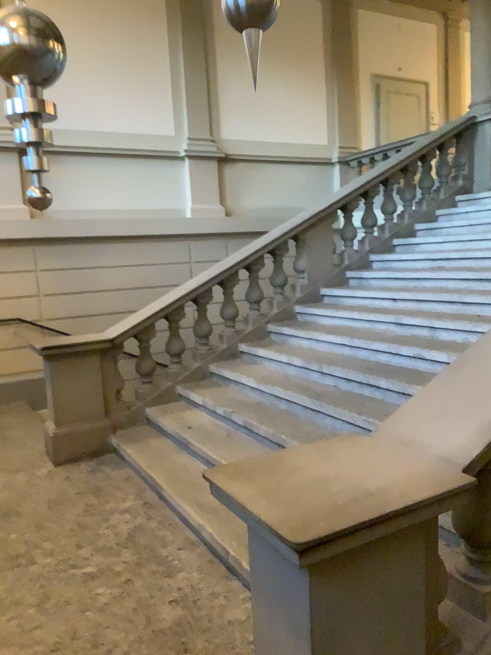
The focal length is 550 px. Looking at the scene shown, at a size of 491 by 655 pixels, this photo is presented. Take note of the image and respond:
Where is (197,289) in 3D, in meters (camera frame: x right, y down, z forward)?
(-0.43, -0.28, 4.89)

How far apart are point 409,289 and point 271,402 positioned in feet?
5.41

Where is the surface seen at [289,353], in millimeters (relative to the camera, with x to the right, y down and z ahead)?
(370, 273, 4539)

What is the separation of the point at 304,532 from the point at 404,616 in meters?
0.55

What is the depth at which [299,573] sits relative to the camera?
1.40 metres

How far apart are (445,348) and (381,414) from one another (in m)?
0.70

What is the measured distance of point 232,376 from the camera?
470 cm

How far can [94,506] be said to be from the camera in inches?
140

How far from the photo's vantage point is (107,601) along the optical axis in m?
2.55

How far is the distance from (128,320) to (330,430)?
2086mm

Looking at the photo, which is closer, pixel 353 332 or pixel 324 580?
pixel 324 580

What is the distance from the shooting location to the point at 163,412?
4.73 meters

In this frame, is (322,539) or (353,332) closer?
(322,539)

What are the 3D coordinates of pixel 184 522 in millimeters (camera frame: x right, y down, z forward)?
(-353, 1181, 3199)

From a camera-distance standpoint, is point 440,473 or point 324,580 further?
point 440,473

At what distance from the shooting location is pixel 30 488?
3895mm

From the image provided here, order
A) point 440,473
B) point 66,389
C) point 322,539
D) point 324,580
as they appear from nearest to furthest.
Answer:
1. point 322,539
2. point 324,580
3. point 440,473
4. point 66,389

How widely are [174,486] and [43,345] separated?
5.60 ft

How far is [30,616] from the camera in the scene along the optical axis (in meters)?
2.46

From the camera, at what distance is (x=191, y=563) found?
284 cm

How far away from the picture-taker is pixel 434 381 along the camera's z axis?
6.32ft

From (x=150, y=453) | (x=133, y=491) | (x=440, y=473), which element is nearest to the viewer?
(x=440, y=473)

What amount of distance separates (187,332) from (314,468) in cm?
351
